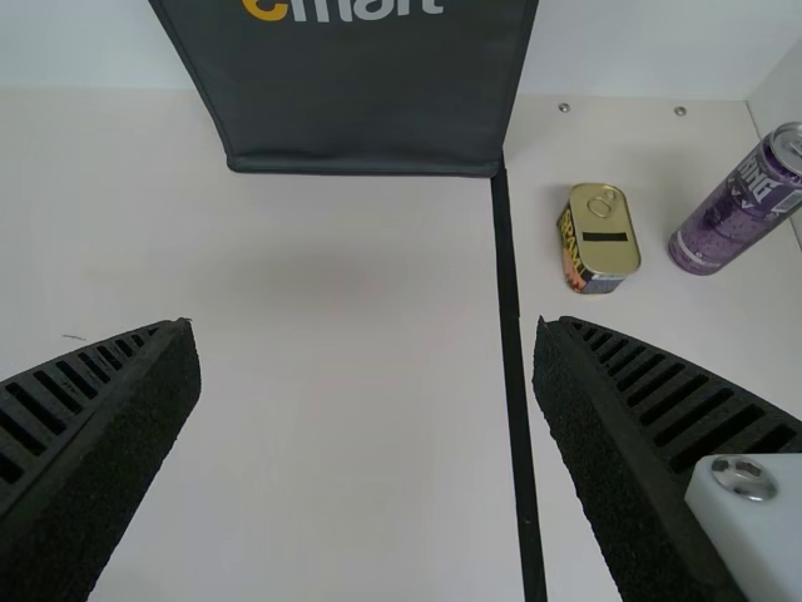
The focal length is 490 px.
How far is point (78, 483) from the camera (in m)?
0.07
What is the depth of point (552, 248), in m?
0.50
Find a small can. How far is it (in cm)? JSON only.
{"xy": [600, 238], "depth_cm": 46.0}
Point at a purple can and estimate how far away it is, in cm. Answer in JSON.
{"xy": [739, 206], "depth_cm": 41.0}
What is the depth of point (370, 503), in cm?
39.8
